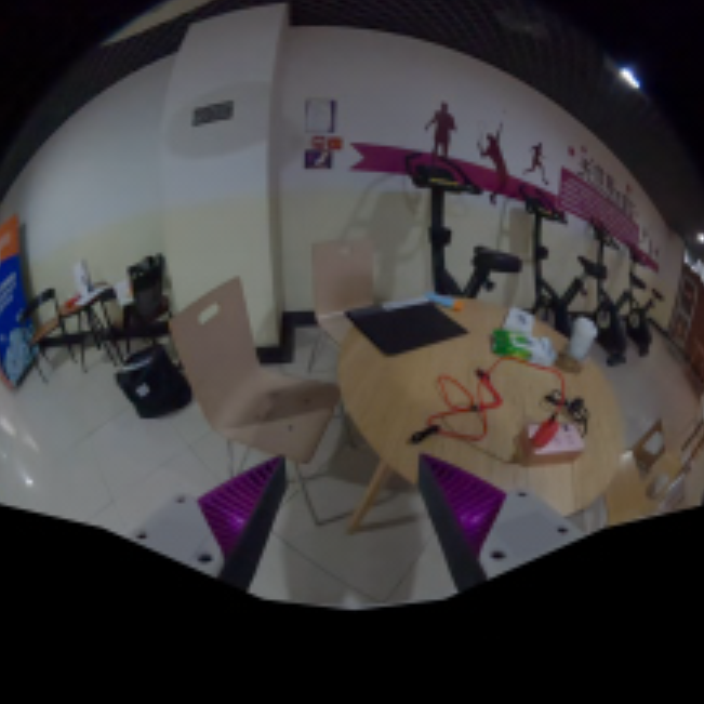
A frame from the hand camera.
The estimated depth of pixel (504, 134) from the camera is 162.6 cm.
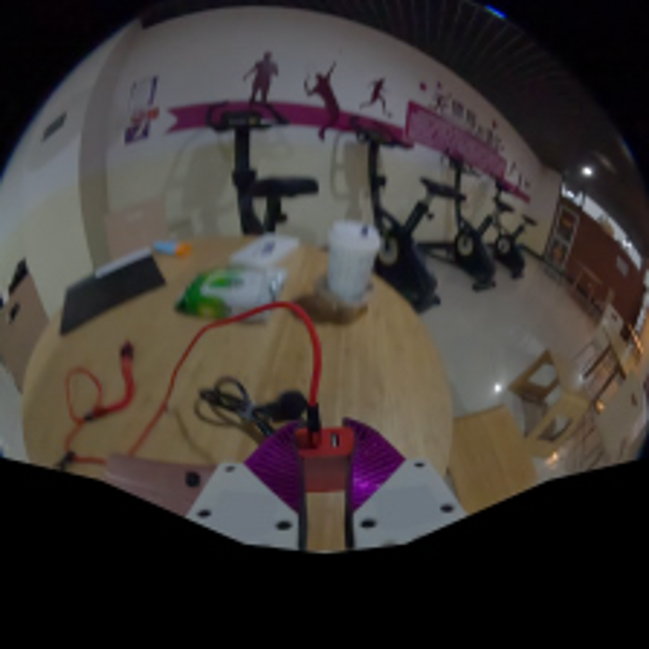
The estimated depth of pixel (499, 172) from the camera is 287.9 cm.
